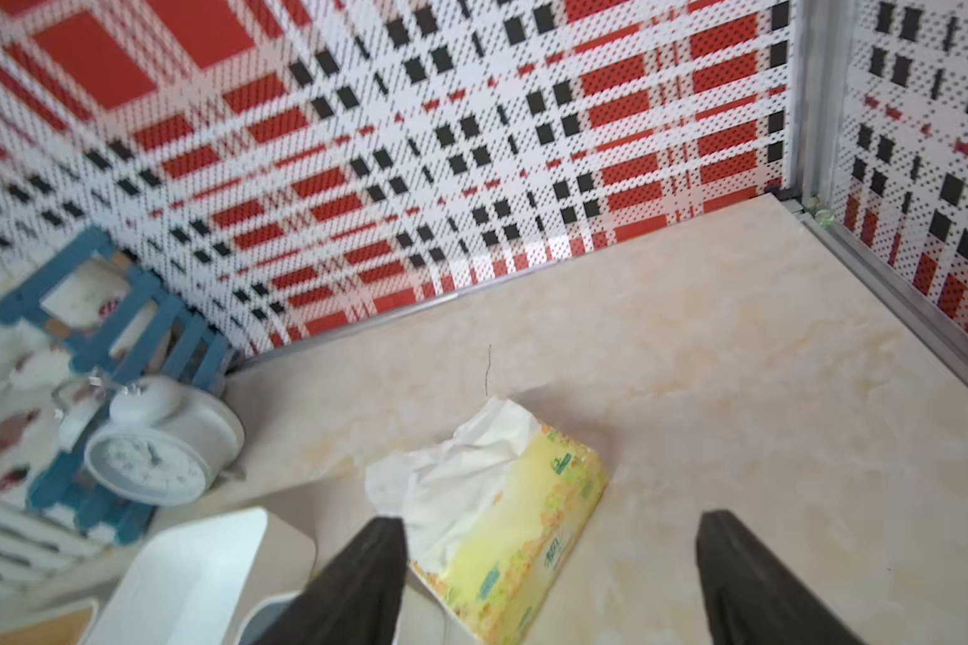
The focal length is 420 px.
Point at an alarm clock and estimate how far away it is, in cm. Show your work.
Location: (171, 434)
Opposite edges: (130, 499), (198, 390)
Size in the image = √((198 - 130)² + (499 - 390)²) = 128 px
Real size ≈ 12.3 cm
Depth = focal length · real size / size in the image = 420 · 12.3 / 128 = 40.4 cm
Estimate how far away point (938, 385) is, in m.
0.314
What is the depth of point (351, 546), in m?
0.080
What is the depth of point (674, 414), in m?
0.356
